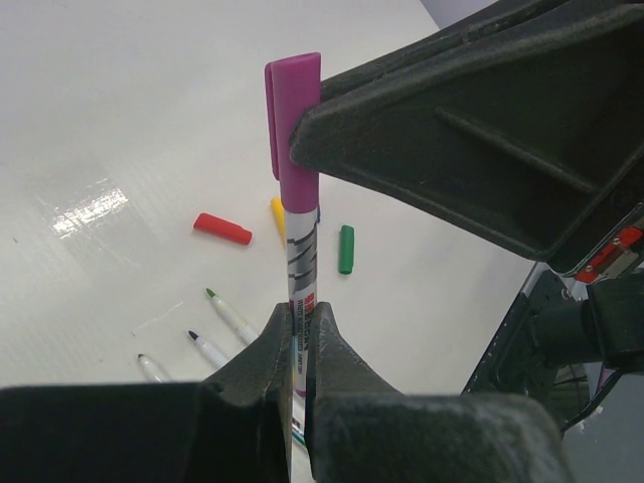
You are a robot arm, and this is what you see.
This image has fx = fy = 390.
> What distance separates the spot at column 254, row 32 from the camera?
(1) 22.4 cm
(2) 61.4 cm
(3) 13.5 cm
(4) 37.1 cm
(4) 37.1 cm
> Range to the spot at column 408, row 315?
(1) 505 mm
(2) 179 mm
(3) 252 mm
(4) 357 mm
(4) 357 mm
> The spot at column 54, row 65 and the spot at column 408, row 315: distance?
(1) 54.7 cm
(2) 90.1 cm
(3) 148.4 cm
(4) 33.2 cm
(4) 33.2 cm
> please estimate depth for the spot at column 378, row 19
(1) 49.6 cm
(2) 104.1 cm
(1) 49.6 cm
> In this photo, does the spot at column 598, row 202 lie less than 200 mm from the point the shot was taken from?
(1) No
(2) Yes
(2) Yes
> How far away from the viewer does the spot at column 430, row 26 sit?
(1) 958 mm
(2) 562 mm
(2) 562 mm
